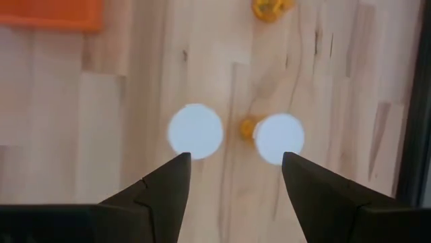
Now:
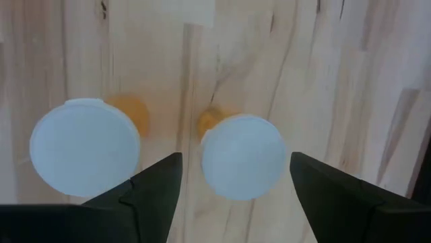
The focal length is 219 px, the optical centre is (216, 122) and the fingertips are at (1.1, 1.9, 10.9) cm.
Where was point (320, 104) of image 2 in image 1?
[322, 115]
